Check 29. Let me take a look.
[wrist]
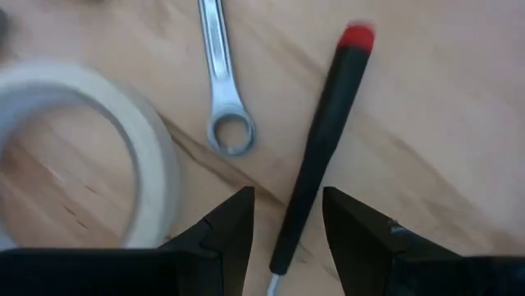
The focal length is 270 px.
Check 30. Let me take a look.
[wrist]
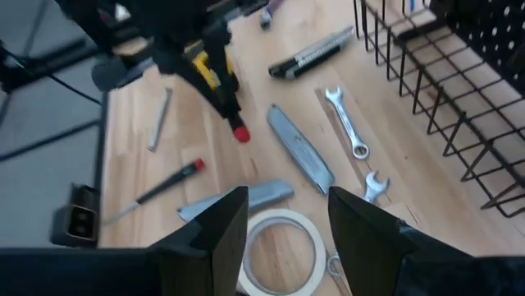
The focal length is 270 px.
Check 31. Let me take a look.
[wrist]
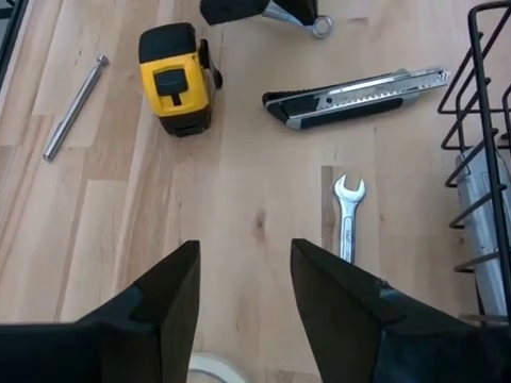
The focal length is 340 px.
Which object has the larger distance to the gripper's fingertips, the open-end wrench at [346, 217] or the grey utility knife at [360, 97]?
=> grey utility knife
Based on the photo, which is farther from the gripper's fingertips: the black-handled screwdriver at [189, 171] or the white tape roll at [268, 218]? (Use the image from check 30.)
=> black-handled screwdriver
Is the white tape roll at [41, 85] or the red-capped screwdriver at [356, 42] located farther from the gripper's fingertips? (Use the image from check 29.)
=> white tape roll
